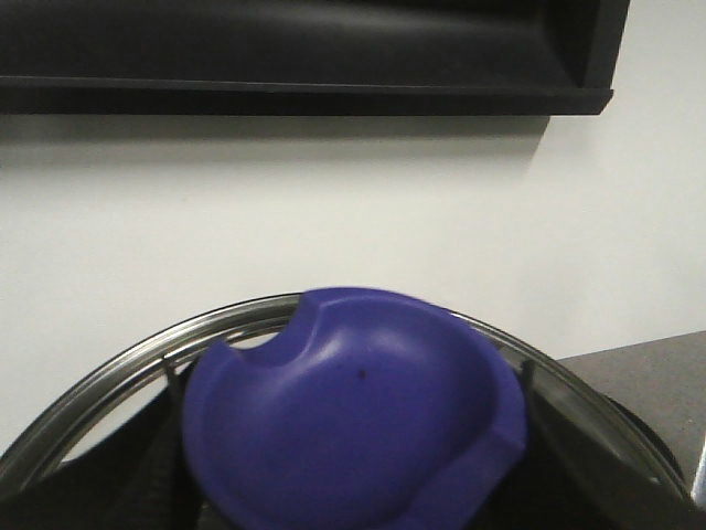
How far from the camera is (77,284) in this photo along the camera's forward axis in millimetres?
443

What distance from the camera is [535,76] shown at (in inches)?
18.83

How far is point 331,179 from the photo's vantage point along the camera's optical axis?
498mm

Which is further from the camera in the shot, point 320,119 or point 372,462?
point 320,119

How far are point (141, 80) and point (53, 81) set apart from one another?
0.050m

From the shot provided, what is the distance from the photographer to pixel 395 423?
0.102 m

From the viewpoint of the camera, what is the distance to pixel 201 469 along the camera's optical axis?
0.284 feet

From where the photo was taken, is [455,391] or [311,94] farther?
[311,94]

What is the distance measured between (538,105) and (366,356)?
428mm

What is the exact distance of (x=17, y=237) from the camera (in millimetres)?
417

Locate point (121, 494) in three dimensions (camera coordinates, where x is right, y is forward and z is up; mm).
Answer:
(-38, 89, -41)

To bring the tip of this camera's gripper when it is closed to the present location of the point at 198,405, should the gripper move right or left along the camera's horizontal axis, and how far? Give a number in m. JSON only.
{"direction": "left", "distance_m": 0.026}

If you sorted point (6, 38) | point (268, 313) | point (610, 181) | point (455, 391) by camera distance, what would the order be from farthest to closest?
point (610, 181), point (6, 38), point (268, 313), point (455, 391)

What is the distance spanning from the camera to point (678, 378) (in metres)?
0.639

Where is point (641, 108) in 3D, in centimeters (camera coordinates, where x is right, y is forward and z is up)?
(31.6, 60.3, 14.7)

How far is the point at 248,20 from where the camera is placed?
39.2 cm

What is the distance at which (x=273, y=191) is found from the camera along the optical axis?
18.93 inches

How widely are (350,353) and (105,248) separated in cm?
39.0

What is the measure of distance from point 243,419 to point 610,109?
599 mm

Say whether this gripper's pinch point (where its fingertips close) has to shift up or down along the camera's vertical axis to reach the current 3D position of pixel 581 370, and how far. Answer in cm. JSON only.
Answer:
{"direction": "down", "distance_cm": 11.8}

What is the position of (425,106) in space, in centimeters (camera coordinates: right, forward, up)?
(5.8, 43.8, 11.0)

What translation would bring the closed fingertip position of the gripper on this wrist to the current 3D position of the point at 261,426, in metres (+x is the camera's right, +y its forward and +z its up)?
(-0.016, -0.019, 0.000)

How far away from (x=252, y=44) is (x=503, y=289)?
37.8 centimetres

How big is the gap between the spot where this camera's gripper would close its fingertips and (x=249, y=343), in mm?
68

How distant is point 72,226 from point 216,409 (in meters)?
0.390

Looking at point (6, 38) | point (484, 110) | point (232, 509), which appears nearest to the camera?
point (232, 509)

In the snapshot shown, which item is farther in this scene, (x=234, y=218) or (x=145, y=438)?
(x=234, y=218)
